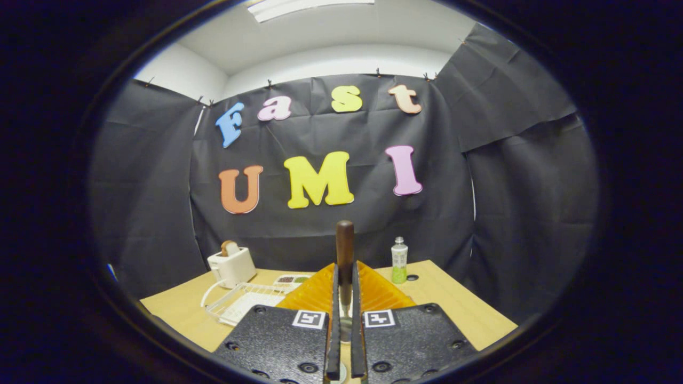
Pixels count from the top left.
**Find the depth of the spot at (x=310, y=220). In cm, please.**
86.2

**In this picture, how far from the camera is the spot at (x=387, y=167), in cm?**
88.1

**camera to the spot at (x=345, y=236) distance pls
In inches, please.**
4.9

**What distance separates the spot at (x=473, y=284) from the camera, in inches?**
29.0

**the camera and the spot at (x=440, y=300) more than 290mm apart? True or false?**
True

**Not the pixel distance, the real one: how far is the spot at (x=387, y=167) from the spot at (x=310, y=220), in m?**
0.505

